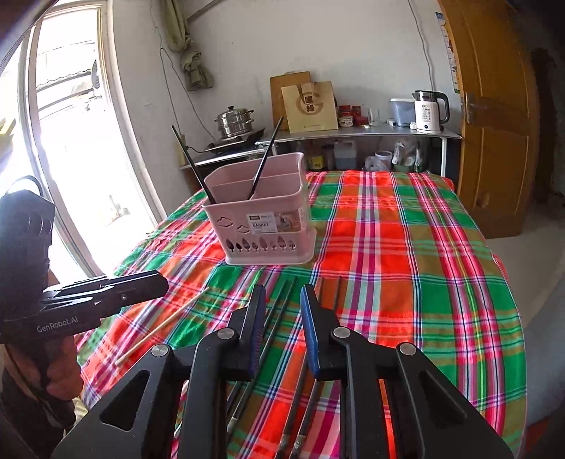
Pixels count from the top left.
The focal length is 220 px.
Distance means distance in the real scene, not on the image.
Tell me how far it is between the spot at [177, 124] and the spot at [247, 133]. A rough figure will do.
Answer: 56 cm
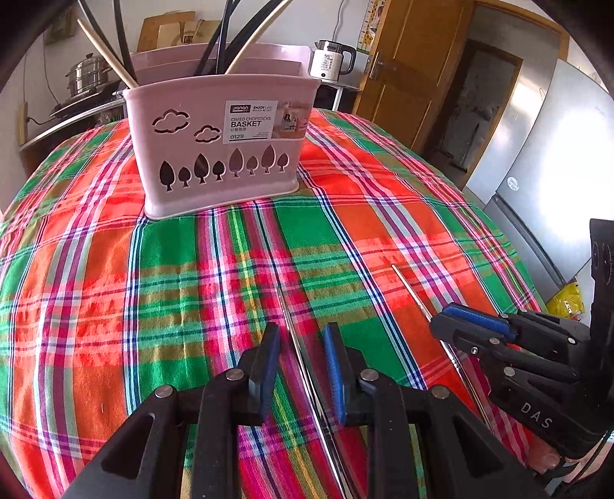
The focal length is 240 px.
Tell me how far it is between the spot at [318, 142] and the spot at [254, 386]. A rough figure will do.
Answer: 33 cm
